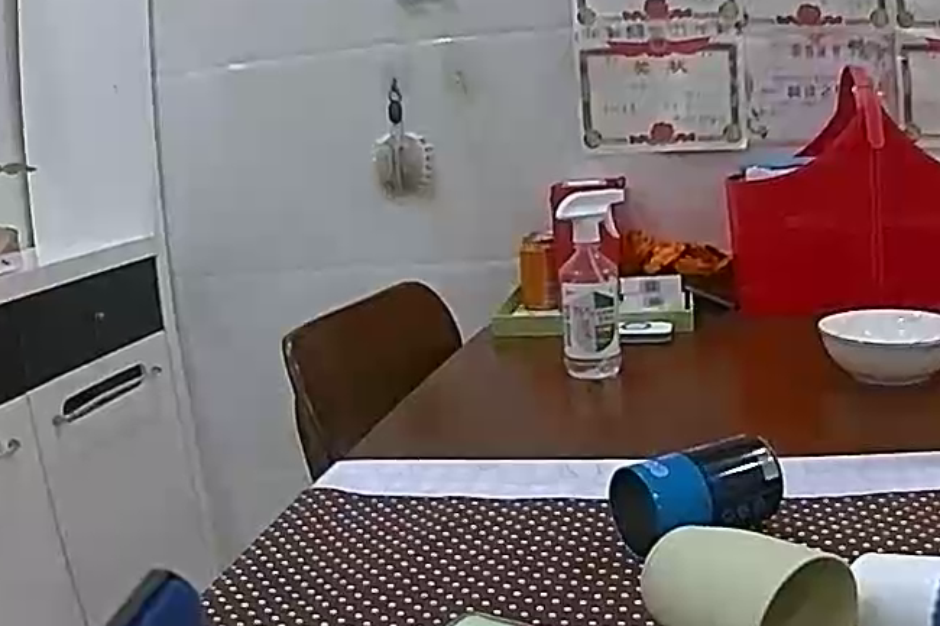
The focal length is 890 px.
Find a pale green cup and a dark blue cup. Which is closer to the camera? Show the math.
Pale green cup: at (751, 607), depth ≈ 41.4 cm
Dark blue cup: at (700, 487), depth ≈ 58.8 cm
Comparison: 41.4 < 58.8
Closer to the camera: pale green cup
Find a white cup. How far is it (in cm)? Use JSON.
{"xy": [900, 603], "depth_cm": 42.9}
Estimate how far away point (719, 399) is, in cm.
94.6
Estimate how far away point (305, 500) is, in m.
0.724
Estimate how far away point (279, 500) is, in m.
1.745
